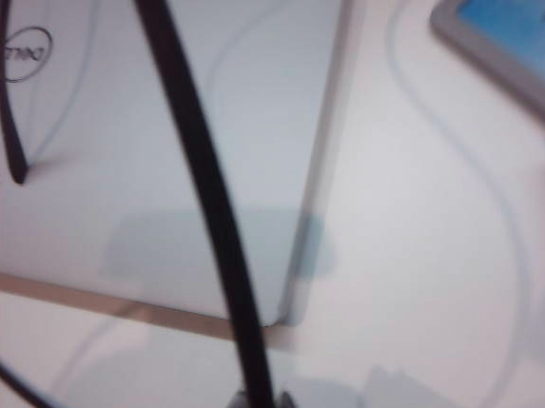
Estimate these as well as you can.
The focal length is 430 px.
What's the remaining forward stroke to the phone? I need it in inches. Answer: Roughly 4.4 inches ahead of the tips.
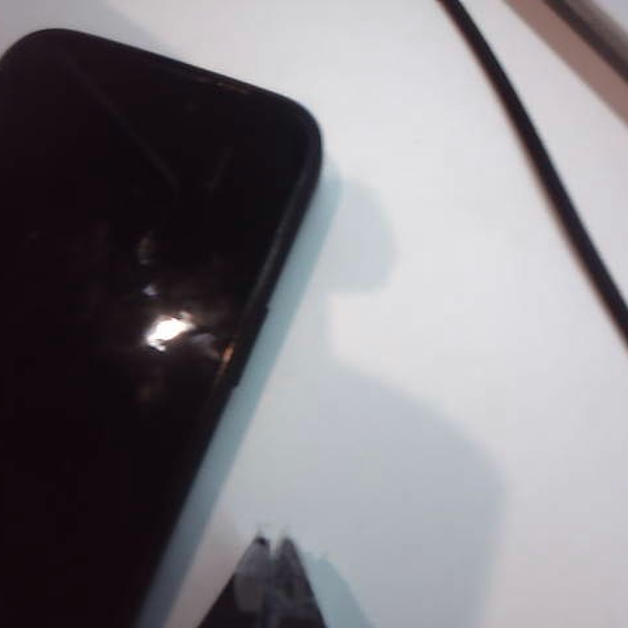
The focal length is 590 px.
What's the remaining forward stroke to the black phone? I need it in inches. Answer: Roughly 2.1 inches ahead of the tips.
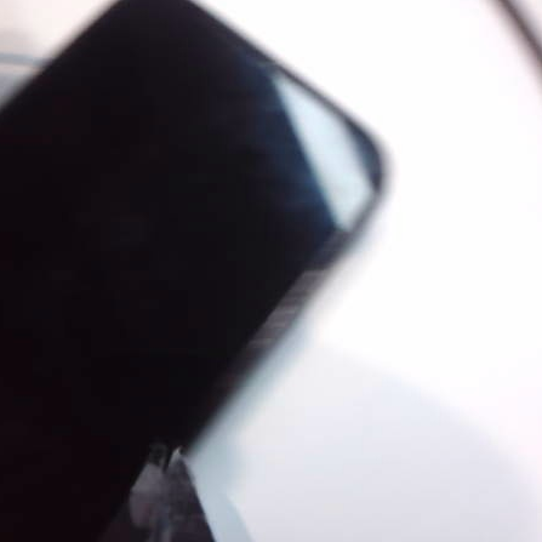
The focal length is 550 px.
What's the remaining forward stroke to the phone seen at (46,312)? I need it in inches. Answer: Roughly 1.2 inches ahead of the tips.
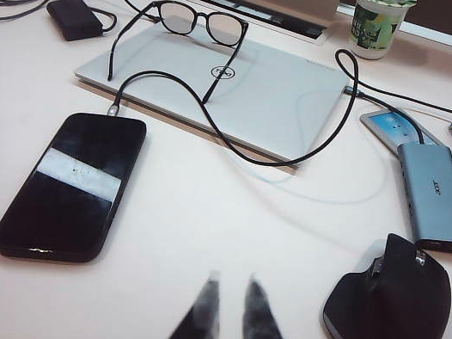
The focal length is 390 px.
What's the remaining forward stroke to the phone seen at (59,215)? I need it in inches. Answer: Roughly 6.7 inches ahead of the tips.
